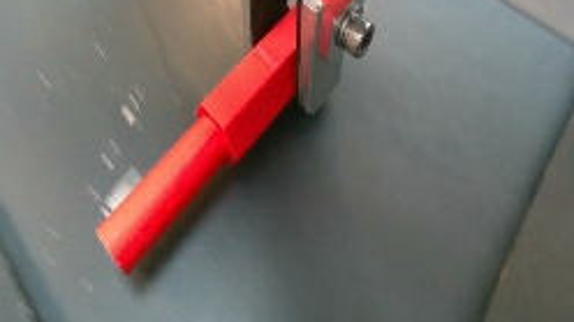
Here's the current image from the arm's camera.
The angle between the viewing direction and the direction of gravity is 28 degrees.
